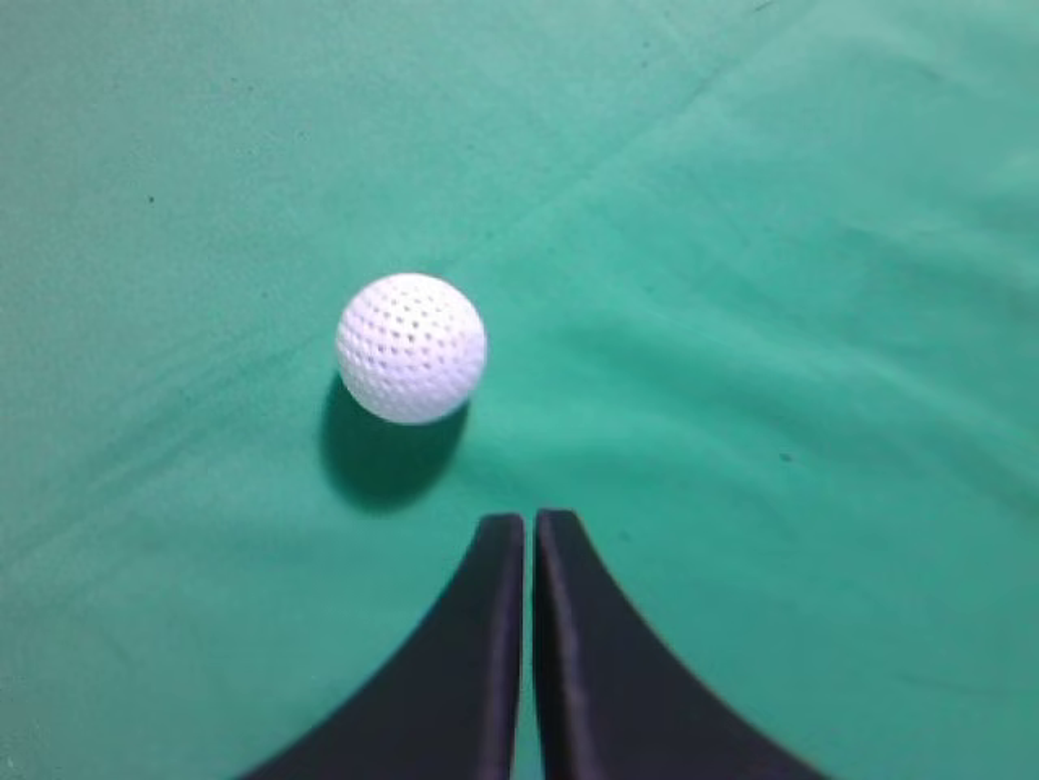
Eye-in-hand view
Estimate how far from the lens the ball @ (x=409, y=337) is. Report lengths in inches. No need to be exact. Approximately 8 in
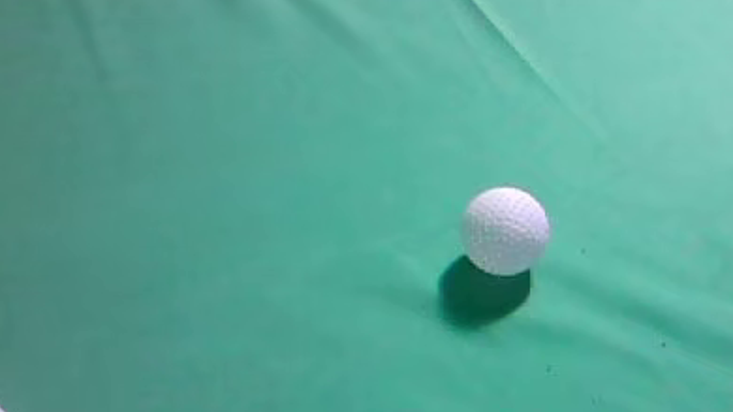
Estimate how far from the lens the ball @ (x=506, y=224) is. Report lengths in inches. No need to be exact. Approximately 16 in
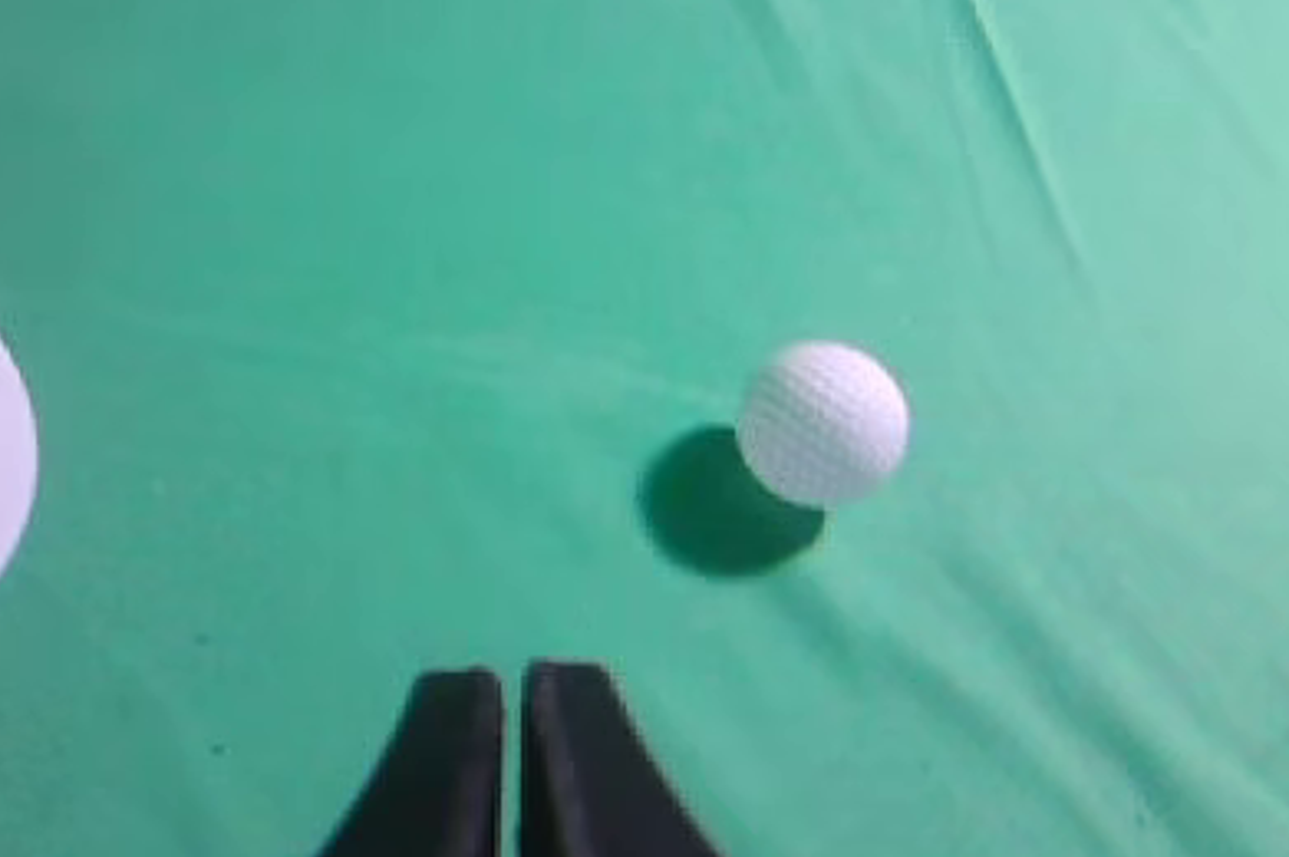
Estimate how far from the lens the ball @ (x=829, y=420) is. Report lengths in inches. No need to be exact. Approximately 15 in
